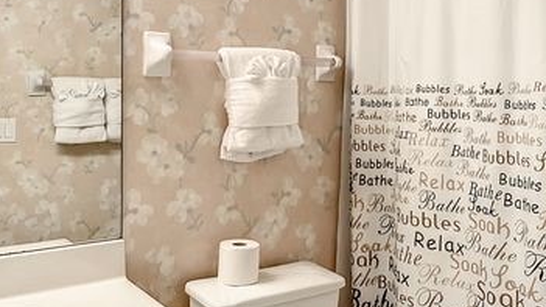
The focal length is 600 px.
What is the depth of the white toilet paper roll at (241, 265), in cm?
173.6
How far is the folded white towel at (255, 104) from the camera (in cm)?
182.0
